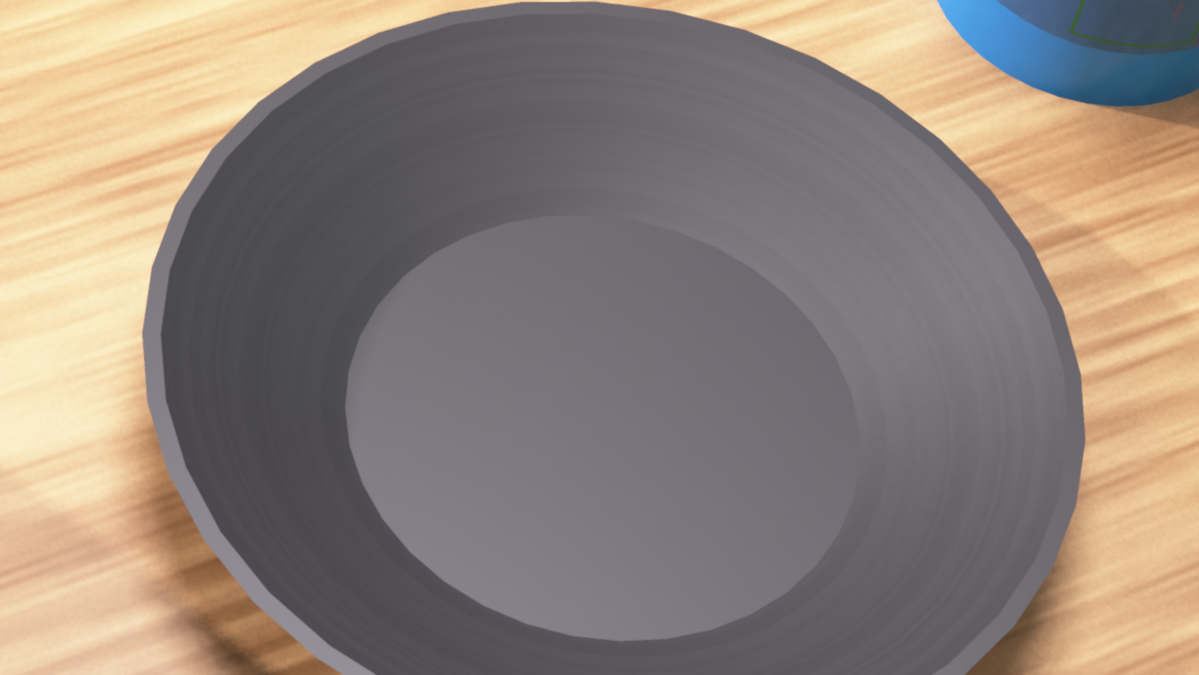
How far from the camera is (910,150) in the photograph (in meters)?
0.585

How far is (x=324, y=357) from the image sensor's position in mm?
558

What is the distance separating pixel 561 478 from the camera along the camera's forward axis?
553mm

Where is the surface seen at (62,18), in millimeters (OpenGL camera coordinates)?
(-98, 58, -602)

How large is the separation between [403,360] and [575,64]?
0.217 feet

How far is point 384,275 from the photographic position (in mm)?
571

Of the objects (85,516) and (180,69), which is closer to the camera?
(85,516)

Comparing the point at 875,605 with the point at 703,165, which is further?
the point at 703,165

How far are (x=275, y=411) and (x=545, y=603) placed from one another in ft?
0.180

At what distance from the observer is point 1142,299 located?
0.600 metres

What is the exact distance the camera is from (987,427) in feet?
1.832

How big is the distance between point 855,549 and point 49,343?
14.0cm

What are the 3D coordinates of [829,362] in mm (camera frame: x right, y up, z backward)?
(40, -4, -576)

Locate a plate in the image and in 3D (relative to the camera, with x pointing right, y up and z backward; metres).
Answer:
[610,361], at (0.002, -0.004, -0.569)

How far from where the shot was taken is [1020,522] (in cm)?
54.2

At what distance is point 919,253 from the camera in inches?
22.80

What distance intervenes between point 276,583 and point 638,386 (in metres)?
0.084
